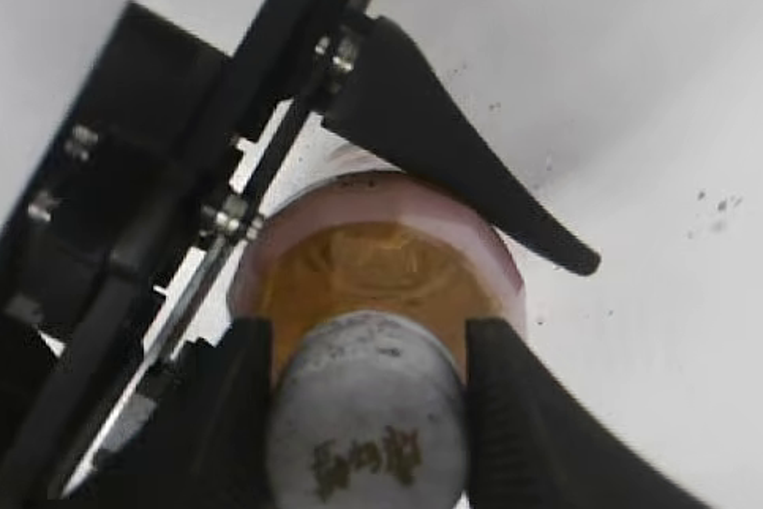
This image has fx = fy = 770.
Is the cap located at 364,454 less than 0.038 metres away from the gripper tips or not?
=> yes
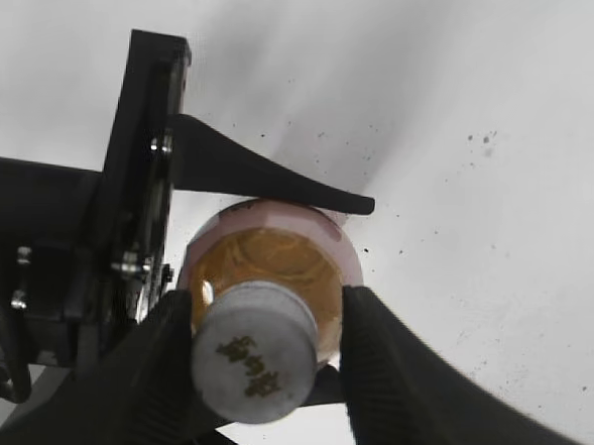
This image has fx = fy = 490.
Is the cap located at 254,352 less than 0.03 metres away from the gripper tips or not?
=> yes
